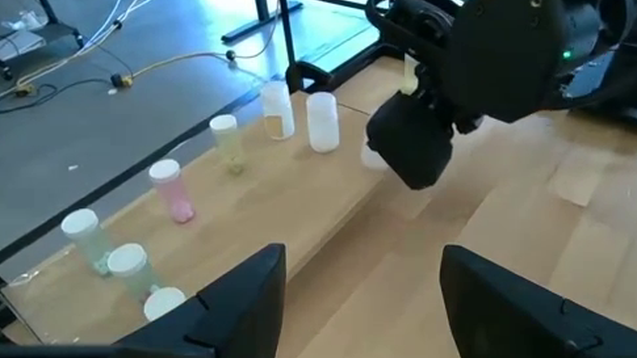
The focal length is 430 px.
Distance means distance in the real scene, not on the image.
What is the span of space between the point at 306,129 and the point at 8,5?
4178 millimetres

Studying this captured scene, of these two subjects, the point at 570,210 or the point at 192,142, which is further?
the point at 192,142

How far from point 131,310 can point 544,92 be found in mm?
334

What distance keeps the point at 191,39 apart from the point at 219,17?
0.40 m

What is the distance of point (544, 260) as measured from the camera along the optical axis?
403mm

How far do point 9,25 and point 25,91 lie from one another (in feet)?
3.11

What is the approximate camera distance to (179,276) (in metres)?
0.37

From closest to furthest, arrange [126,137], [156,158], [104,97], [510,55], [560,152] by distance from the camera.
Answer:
[510,55]
[560,152]
[156,158]
[126,137]
[104,97]

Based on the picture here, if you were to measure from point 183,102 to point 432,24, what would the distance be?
227.3 centimetres

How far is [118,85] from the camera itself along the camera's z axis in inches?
102.13

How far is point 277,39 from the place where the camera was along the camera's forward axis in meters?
2.92

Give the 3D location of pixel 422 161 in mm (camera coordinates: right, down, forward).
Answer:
(71, -12, 292)

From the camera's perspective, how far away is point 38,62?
9.410 feet

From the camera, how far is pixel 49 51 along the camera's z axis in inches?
114.44

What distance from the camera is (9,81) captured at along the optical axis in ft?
8.98

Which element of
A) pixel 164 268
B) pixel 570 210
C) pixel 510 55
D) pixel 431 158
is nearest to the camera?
pixel 510 55

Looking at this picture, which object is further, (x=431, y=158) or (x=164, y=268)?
(x=164, y=268)

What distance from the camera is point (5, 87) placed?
268.5cm

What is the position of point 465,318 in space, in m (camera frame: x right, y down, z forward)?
(0.031, 0.030, 0.088)

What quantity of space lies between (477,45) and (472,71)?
0.044ft

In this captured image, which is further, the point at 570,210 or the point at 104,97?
the point at 104,97

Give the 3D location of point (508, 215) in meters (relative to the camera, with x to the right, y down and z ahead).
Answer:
(0.204, 0.040, 0.451)

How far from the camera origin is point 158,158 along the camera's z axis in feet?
6.63
